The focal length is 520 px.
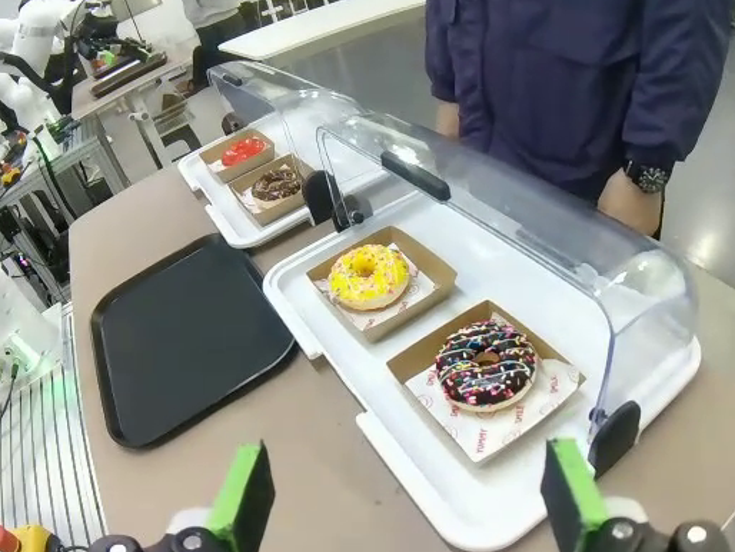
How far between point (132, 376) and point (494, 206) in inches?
19.76

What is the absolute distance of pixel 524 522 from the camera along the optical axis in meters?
0.343

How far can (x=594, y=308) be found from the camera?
0.511m

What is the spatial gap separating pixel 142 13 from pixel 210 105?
2636 millimetres

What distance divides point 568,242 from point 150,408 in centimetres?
49.4

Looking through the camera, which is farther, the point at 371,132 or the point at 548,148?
the point at 548,148

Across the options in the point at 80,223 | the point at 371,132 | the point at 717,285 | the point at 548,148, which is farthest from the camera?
the point at 717,285

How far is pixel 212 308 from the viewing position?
26.69 inches

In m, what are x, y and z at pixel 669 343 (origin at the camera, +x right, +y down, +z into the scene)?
(0.240, 0.053, 0.359)

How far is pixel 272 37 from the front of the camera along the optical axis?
1985mm

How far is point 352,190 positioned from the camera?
0.655 m

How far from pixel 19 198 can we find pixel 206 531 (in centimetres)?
234.1

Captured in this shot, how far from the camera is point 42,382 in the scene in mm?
835

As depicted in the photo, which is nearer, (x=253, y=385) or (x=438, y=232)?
(x=253, y=385)

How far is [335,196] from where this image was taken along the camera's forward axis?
0.658 m

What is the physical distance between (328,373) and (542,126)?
451 millimetres

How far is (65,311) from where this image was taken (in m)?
0.987

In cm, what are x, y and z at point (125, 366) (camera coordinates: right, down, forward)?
(-32.6, 11.9, 63.4)

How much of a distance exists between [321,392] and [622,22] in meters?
0.552

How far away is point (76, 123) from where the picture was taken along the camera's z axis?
2088 millimetres

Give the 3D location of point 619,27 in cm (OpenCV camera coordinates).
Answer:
(29.8, -30.0, 51.7)

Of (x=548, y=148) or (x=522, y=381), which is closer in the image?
(x=522, y=381)

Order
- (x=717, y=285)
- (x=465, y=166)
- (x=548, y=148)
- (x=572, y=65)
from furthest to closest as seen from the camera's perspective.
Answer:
(x=717, y=285) → (x=548, y=148) → (x=572, y=65) → (x=465, y=166)
